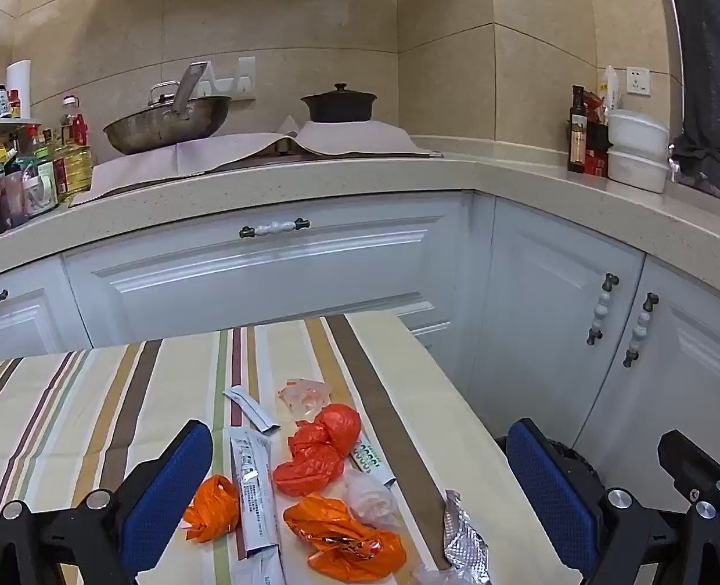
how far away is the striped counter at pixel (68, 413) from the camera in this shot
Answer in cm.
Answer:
From the viewpoint of this photo, the striped counter at pixel (68, 413) is 32.6cm away.
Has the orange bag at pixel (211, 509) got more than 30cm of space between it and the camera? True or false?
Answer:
False
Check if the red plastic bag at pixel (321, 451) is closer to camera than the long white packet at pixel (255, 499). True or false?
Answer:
False
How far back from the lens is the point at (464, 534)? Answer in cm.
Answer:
The point at (464, 534) appears at a camera distance of 20.9cm.
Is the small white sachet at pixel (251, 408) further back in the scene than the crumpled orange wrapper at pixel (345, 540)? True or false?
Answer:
True
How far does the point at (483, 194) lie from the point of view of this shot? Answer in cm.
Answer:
Measured from the camera, the point at (483, 194) is 69.8cm away.
